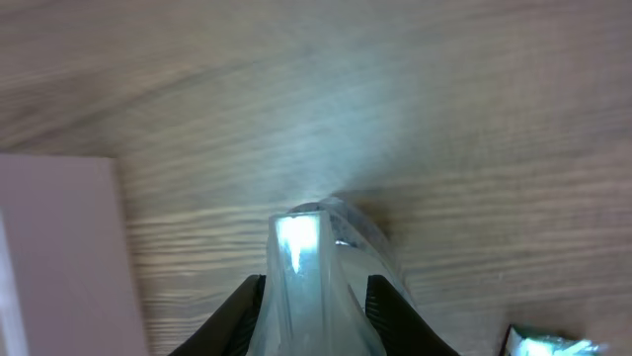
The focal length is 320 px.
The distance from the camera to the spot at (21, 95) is 295 millimeters.
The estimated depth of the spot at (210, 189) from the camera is 274 millimeters.
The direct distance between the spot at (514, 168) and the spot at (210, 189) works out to 244 millimeters.
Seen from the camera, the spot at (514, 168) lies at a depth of 243 millimeters.
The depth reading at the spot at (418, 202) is 253 millimeters.
